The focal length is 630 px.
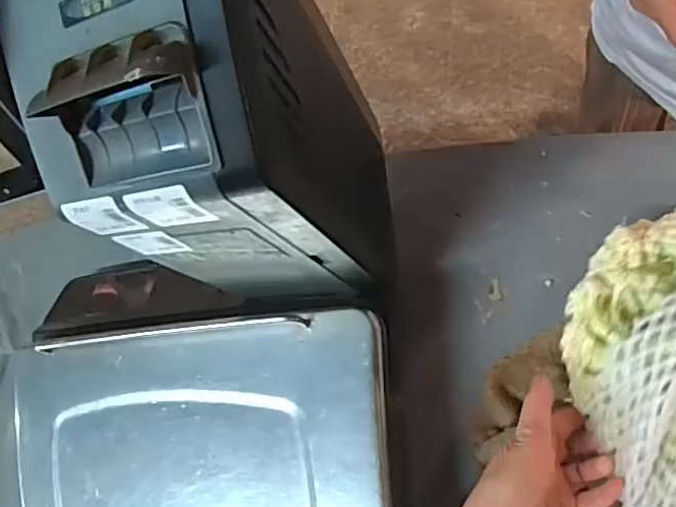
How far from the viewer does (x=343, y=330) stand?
43.1 centimetres

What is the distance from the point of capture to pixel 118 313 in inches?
21.54

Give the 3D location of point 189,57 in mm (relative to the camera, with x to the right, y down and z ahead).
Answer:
(-59, -72, 222)

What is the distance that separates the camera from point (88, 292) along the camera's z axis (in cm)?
56.3

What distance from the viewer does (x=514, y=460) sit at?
1.126 feet

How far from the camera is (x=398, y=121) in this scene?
4.540 feet

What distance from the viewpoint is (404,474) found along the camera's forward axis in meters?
0.470

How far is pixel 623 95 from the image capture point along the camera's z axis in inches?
28.64

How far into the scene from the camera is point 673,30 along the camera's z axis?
347 mm

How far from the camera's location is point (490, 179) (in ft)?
1.777
